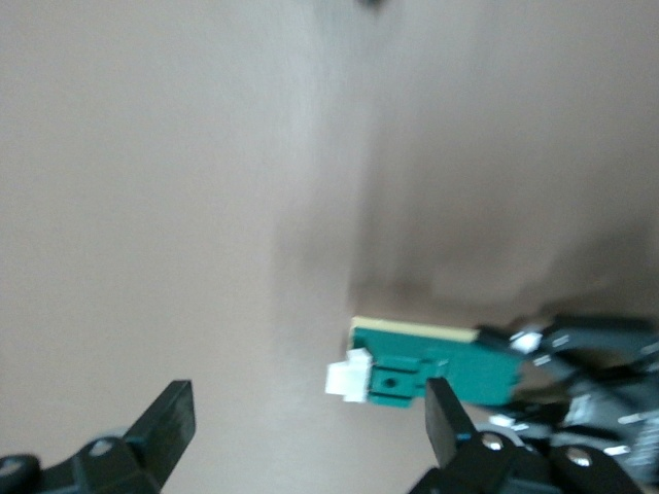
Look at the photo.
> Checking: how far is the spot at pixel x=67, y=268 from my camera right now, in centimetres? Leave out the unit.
31.2
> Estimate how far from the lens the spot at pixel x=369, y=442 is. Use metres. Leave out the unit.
0.339
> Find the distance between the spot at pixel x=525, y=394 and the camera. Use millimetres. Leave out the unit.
314
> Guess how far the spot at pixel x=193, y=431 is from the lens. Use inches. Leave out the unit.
6.0
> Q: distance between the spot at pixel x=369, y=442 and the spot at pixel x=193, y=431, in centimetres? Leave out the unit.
22.7
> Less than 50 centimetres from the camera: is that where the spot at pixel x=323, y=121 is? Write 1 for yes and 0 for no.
1
